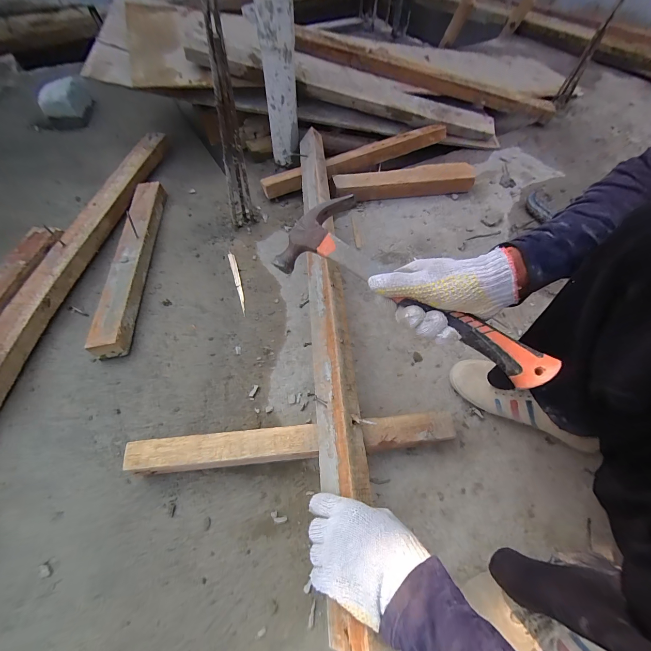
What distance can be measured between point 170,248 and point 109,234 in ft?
0.53

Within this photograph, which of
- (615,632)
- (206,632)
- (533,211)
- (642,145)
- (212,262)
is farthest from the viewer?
(642,145)

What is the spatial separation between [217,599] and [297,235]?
1.571 feet

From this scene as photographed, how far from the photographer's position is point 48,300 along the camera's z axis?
571 millimetres

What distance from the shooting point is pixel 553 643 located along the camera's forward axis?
0.33 meters

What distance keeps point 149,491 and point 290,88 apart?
0.89 m

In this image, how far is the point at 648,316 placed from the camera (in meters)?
0.22

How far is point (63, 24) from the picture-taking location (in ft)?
4.60

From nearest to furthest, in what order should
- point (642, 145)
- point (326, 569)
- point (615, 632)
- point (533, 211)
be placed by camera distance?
point (615, 632), point (326, 569), point (533, 211), point (642, 145)

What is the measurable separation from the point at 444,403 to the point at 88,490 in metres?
0.58

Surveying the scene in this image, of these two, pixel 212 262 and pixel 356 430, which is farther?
pixel 212 262

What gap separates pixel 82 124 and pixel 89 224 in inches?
26.37

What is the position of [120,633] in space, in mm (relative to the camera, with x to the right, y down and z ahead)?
(-251, 376, 359)

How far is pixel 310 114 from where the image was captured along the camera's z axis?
2.712ft

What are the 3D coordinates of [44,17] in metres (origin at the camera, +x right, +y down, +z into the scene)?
(-1.378, -1.509, 1.444)

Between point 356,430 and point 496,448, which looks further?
point 496,448

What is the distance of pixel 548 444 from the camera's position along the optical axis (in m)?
0.49

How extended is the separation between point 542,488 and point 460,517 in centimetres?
14.5

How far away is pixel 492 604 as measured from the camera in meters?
0.35

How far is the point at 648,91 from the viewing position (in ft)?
3.70

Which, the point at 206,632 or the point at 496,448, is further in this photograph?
the point at 496,448

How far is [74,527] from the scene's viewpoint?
416 millimetres

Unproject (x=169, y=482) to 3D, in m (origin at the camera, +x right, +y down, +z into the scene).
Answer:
(-0.238, 0.240, 0.448)
